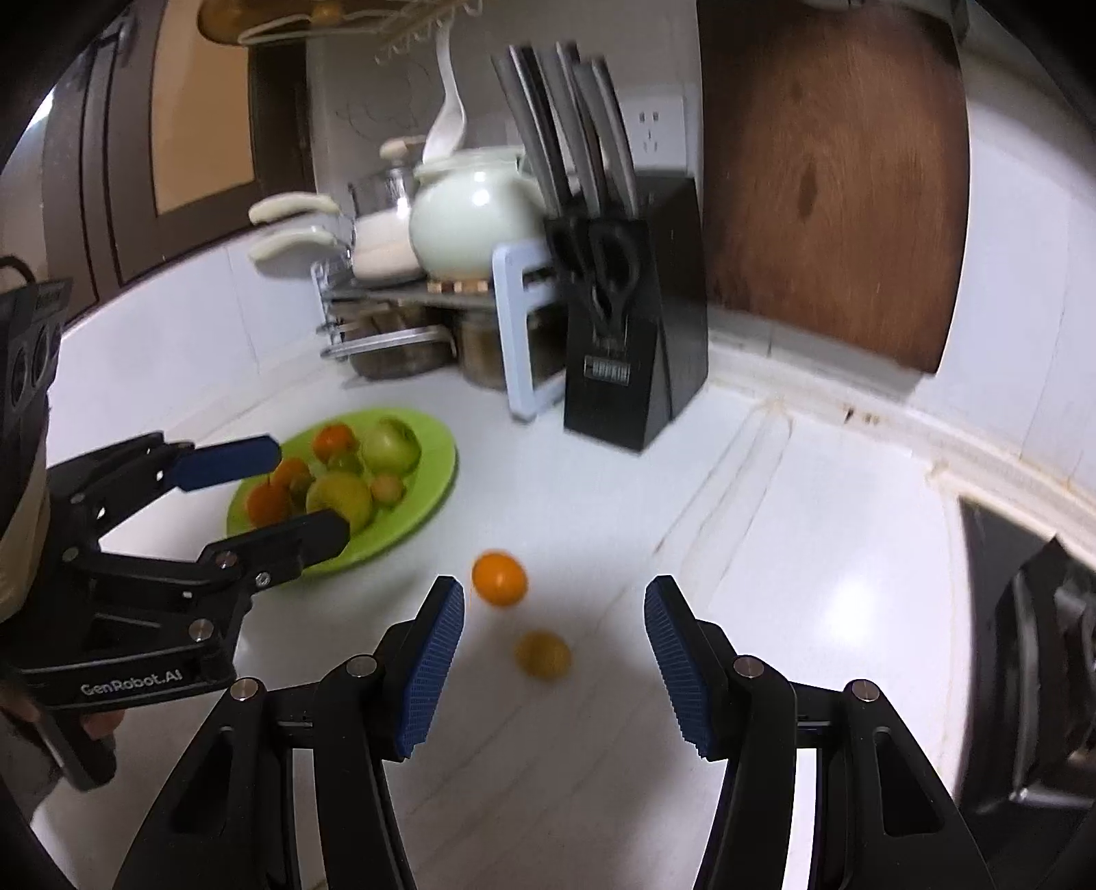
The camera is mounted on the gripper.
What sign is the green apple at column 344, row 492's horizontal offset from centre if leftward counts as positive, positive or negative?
positive

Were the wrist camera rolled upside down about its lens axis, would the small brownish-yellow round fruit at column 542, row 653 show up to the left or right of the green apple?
left

